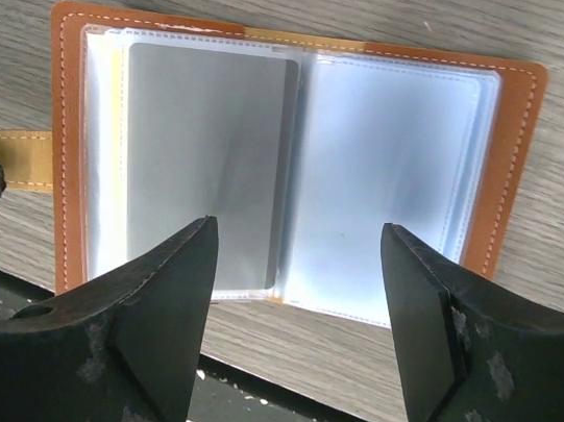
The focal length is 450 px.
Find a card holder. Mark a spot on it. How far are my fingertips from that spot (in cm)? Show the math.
Where the fingertips would meet: pixel (294, 234), depth ≈ 14.9 cm
Card holder: pixel (309, 137), depth ≈ 15.5 cm
Forward = object depth - fingertip depth = 15.5 - 14.9 = 0.6 cm
Right of the fingertips ≈ 0.5 cm
Down from the fingertips ≈ -3.3 cm
Total distance = √(forward² + right² + down²) = √(0.6² + 0.5² + (-3.3)²) = 3.4 cm
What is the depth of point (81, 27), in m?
0.133
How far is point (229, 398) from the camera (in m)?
0.204
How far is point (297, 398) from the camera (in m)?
0.198
